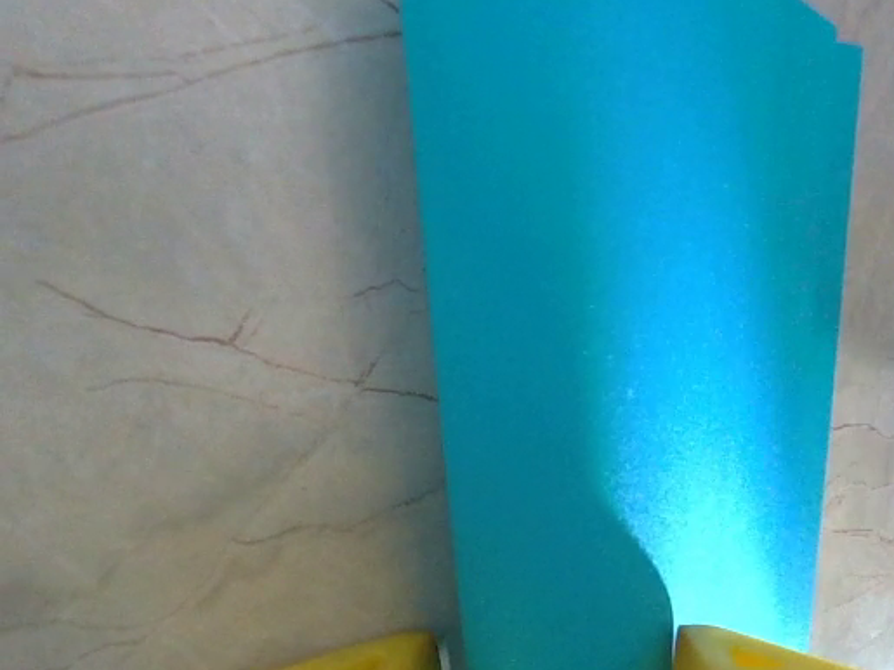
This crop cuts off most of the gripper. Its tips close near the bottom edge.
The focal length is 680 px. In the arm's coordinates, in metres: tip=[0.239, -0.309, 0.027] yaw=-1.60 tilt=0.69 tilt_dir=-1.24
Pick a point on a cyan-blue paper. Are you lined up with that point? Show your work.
Cyan-blue paper: pixel (634, 151)
Spot straight below the gripper: (551, 662)
Offset right in the picture ≈ 0.011 m
Offset up in the picture ≈ 0.066 m
Picture right, in the arm's axes = (cos(yaw), sin(yaw)) = (cos(-1.60), sin(-1.60)) = (-0.029, -1.000)
Picture up, in the arm's axes = (-sin(yaw), cos(yaw)) = (1.000, -0.029)
Move = offset right × picture right + offset up × picture up = 0.011 × (-0.029, -1.000) + 0.066 × (1.000, -0.029) = (0.066, -0.013) m
Target = tip + move = (0.239, -0.309) + (0.066, -0.013) = (0.305, -0.322) m
Distance to move = √(0.066² + (-0.013)²) = 0.067 m
Lined up (within 0.02 m)? 0.067 ≥ 0.02, so no
